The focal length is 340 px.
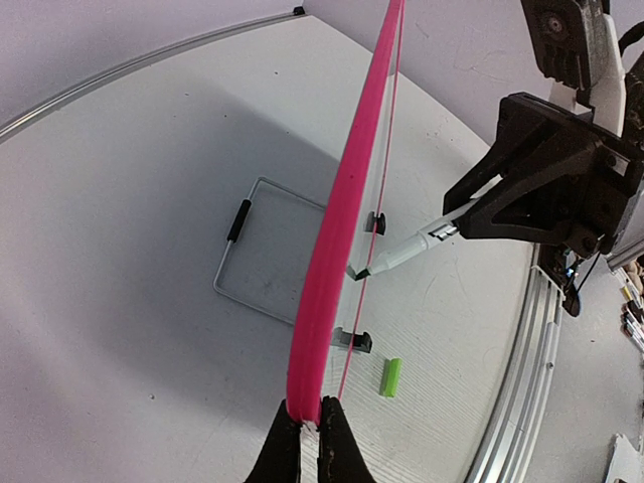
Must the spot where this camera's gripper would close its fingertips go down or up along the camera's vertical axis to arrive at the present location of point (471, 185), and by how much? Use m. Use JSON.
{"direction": "up", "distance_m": 0.076}

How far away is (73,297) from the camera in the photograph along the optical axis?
0.889ft

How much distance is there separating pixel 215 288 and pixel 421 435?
27.1 centimetres

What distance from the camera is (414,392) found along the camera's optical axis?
0.342m

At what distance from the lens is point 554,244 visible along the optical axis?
6.38 inches

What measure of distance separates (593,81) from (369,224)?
0.337 meters

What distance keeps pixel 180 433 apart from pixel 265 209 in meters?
0.258

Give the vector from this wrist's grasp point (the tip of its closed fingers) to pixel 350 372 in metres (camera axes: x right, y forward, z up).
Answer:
(0.038, 0.238, -0.089)

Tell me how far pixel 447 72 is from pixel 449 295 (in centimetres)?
51.8

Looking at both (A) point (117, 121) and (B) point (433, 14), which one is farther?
(B) point (433, 14)

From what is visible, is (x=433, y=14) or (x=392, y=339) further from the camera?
(x=433, y=14)

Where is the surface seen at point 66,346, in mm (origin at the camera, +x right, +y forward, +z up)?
(-226, 247, -102)

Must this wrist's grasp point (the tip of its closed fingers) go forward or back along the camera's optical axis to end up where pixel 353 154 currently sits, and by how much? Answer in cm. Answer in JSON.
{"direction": "back", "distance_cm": 1.7}

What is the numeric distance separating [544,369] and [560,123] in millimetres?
428

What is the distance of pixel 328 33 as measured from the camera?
70.4 centimetres

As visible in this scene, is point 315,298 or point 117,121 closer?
point 315,298

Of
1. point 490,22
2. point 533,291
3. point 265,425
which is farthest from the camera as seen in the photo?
point 490,22

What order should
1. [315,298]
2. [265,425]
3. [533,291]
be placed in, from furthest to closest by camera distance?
[533,291] > [265,425] > [315,298]

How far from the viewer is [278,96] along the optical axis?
1.695ft

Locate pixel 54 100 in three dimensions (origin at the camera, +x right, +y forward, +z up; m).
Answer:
(-0.375, 0.372, 0.196)

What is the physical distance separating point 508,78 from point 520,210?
0.618 m

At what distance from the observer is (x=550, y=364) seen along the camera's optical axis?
0.413 meters

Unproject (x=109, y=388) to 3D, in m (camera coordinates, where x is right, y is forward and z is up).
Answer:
(-0.180, 0.245, -0.135)

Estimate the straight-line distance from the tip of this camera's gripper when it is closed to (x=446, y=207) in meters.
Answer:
0.111

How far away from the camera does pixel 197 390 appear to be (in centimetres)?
27.5

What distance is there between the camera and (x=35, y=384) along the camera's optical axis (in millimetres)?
217

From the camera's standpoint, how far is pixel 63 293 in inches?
10.57
